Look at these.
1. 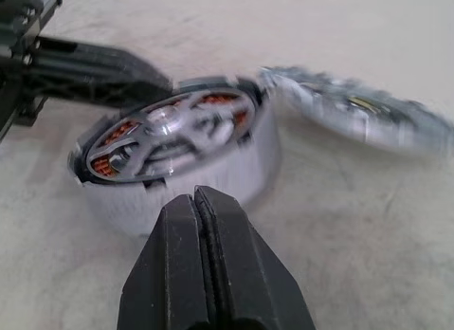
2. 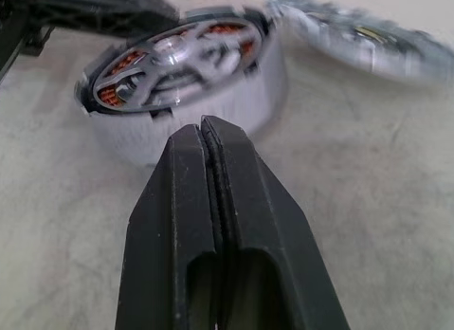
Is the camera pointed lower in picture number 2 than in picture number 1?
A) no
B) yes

B) yes

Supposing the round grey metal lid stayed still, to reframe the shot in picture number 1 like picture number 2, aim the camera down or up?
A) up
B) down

B) down

